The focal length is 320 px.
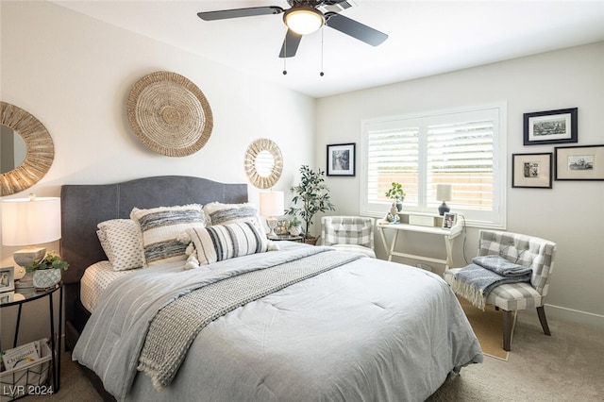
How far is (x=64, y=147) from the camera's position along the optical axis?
250 centimetres

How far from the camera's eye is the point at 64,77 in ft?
8.15

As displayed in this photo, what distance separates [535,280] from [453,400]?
1392mm

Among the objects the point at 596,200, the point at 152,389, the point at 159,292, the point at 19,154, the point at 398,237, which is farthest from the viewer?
the point at 398,237

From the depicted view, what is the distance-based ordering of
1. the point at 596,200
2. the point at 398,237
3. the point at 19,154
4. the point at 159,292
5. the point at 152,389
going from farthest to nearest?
the point at 398,237
the point at 596,200
the point at 19,154
the point at 159,292
the point at 152,389

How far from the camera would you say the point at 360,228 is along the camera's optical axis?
4.18 metres

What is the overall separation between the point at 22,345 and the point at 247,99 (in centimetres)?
310

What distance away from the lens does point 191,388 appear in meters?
1.31

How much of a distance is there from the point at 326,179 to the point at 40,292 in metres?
3.71

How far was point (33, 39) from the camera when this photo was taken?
2326 mm

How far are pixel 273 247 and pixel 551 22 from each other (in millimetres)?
2953

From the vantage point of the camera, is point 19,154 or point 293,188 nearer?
point 19,154

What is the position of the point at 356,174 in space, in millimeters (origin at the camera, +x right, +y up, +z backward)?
(789, 391, -4621)

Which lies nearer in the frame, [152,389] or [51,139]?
[152,389]

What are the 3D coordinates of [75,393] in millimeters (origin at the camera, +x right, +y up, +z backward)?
(-1427, -1213, -1999)

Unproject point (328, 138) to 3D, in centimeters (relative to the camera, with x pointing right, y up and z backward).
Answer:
(42, 97, -491)

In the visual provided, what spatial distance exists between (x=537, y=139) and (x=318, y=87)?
264 cm

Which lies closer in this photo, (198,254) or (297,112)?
(198,254)

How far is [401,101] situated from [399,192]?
1195mm

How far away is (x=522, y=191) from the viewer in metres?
3.33

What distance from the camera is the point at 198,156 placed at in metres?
3.41

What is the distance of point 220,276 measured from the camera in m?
1.94

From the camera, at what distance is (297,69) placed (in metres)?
3.68
